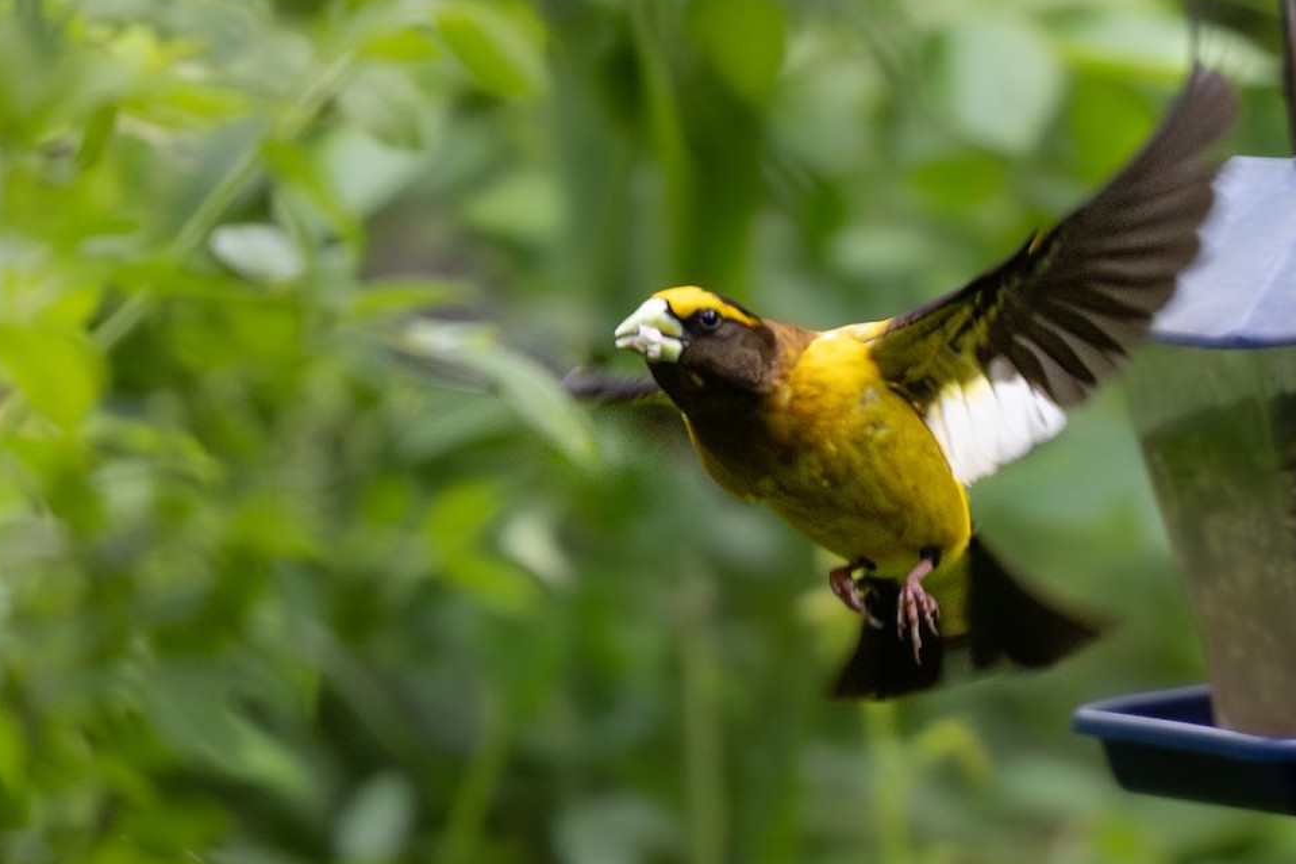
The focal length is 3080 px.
1. Say the depth of the evening grosbeak.
97.9 cm
2. Distance from camera to pixel x=834, y=484: does it exceed 80 cm? Reply YES or NO.
YES
3. What is the depth value of pixel x=45, y=655?
106.2 cm
4. How far off is pixel x=52, y=596 from whoever took this picture?
110.7 cm
5. what is distance of pixel x=276, y=246 to the camera
109.2 cm
6. How distant is pixel x=276, y=246 from the evening grosbeak seen at x=935, y=403?
25.9 cm
